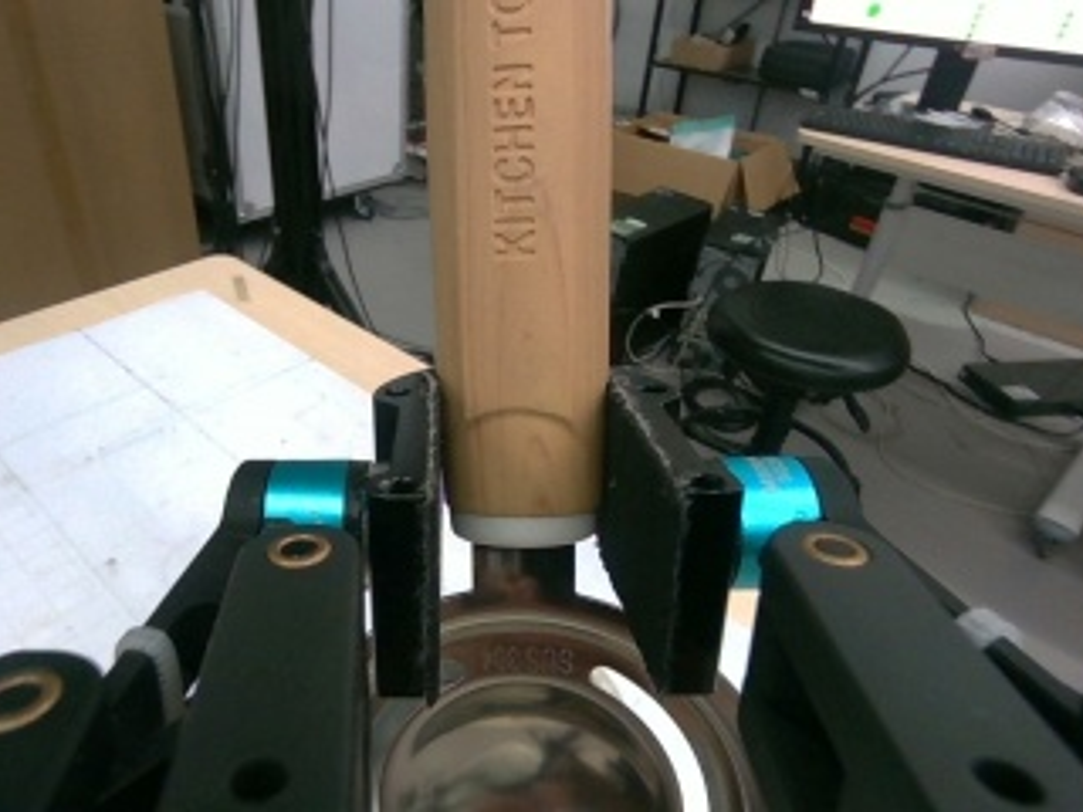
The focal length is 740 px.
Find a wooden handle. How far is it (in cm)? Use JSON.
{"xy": [516, 52], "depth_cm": 8.9}
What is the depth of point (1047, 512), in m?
1.404
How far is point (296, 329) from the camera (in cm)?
74.0
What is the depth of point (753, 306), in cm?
124.3
